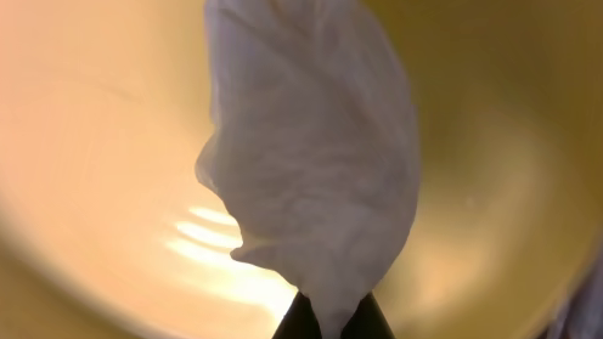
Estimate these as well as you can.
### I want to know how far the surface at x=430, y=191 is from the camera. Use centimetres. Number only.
11

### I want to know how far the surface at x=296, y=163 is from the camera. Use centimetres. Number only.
10

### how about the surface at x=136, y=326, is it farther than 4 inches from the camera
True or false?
True.

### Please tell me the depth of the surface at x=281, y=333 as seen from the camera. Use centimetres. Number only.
7

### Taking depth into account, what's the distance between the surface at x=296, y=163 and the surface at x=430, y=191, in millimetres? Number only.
40

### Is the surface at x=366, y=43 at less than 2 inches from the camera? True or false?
False.

